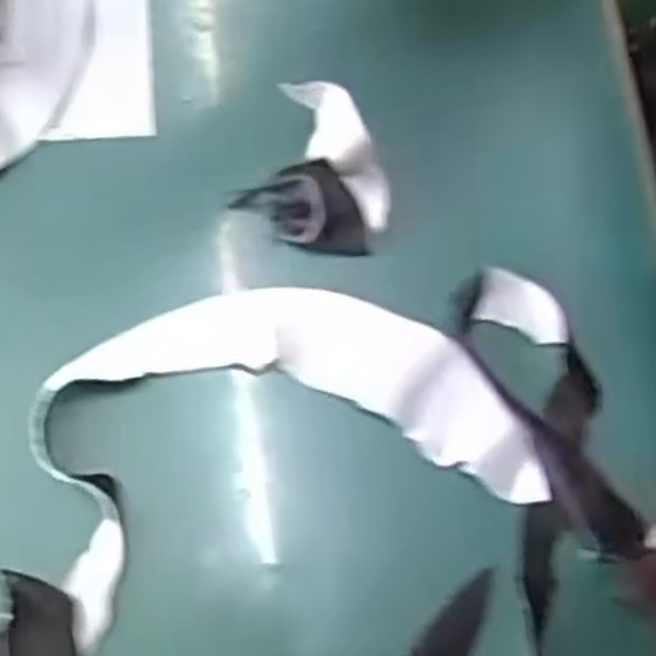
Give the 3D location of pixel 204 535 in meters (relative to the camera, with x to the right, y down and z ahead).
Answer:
(-0.042, 0.071, 0.347)

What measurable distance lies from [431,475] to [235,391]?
7.5 centimetres

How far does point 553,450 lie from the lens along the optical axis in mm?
363

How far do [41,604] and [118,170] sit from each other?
0.552 feet

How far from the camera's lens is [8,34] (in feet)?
1.338

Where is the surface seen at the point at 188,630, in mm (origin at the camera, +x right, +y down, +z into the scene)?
(-46, 101, 336)

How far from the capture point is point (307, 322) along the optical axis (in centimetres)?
37.7

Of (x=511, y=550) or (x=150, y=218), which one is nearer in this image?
(x=511, y=550)

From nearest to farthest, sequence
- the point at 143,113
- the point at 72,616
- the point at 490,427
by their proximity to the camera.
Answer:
the point at 72,616 < the point at 490,427 < the point at 143,113

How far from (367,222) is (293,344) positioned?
0.054m

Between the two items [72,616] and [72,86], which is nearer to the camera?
[72,616]

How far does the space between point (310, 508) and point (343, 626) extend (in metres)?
0.042

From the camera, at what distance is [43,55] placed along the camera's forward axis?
409 mm

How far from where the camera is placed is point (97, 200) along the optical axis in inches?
15.46

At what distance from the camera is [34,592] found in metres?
0.324

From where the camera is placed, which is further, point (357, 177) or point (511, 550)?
point (357, 177)

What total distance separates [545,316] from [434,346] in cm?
4.2

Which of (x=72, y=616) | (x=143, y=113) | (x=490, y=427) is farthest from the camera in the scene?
(x=143, y=113)

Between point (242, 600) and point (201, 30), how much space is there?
0.226 metres

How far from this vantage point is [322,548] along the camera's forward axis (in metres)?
0.351

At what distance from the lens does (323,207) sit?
384mm

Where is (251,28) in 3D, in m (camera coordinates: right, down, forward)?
(-0.031, -0.119, 0.425)

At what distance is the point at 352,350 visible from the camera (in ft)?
1.226
